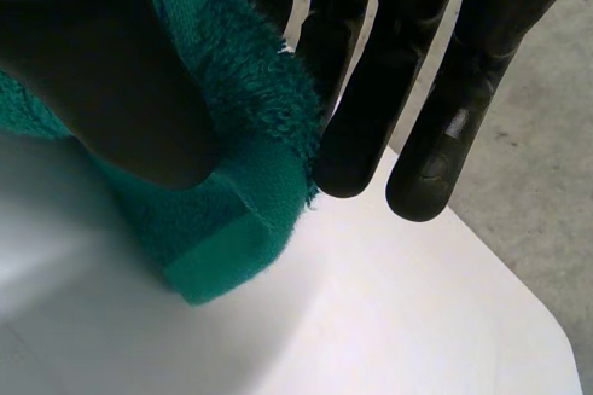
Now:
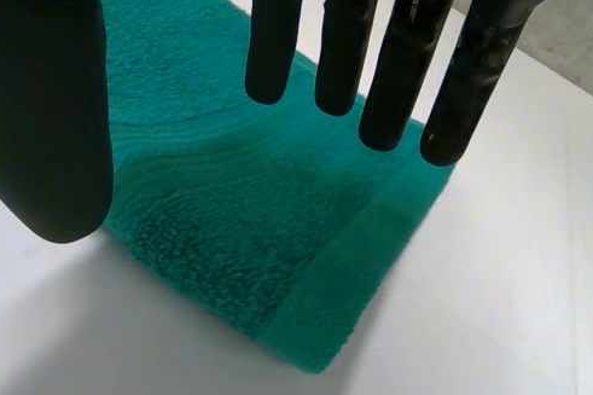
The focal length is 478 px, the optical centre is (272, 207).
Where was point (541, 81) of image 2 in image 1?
[480, 268]
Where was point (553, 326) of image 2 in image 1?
out of view
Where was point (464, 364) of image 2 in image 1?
out of view
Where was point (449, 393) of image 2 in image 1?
out of view
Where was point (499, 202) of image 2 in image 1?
out of view
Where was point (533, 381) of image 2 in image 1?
out of view
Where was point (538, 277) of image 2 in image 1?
out of view
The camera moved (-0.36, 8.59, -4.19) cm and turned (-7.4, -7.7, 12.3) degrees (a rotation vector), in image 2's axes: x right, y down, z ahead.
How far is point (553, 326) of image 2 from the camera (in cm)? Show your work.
Same point in image 1: out of view, so can't triangulate
Estimated depth ≈ 22.8 cm
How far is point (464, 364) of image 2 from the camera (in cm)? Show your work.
Same point in image 1: out of view, so can't triangulate
Estimated depth ≈ 18.9 cm
